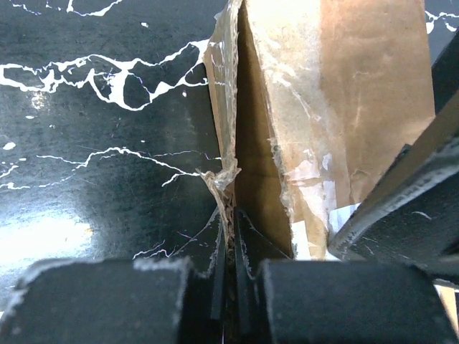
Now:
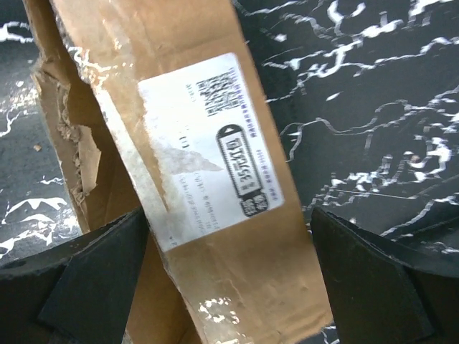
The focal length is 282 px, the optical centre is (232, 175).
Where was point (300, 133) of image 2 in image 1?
hidden
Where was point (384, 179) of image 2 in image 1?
hidden
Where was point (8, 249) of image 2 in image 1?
out of view
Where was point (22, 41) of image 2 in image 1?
[23, 90]
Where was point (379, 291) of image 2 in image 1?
on the gripper
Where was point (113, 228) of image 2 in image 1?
on the gripper
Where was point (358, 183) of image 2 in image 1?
hidden
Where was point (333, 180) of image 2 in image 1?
hidden
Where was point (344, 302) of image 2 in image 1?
on the gripper
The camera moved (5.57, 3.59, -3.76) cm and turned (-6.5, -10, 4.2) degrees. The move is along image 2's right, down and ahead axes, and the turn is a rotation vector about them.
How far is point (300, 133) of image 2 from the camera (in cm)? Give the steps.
In image 1: hidden, so can't triangulate
Estimated depth ≈ 21.6 cm
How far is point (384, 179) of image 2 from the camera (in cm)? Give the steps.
In image 1: hidden, so can't triangulate
Estimated depth ≈ 23.6 cm
